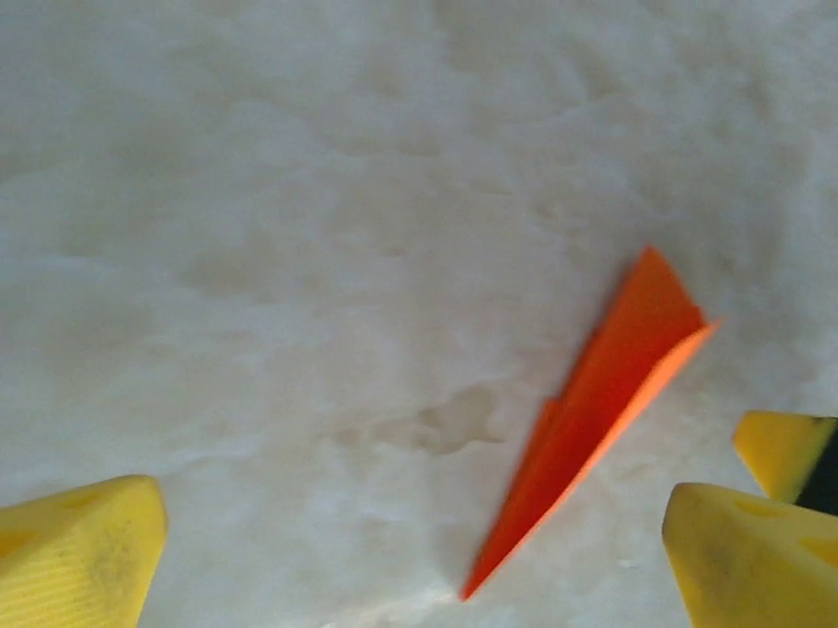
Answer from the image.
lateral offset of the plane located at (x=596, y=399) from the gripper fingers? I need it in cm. Right 9 cm.
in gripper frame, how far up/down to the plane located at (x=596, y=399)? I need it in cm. Down 7 cm.
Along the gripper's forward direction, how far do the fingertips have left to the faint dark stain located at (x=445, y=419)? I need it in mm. ~108 mm.
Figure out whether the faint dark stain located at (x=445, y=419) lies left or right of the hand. Right.
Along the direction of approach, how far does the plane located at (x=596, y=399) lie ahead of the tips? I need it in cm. ~14 cm.
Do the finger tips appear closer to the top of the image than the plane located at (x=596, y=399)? No.
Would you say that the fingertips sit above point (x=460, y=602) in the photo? Yes.
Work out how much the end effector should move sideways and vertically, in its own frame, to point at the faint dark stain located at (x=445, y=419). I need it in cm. Right 1 cm and down 6 cm.
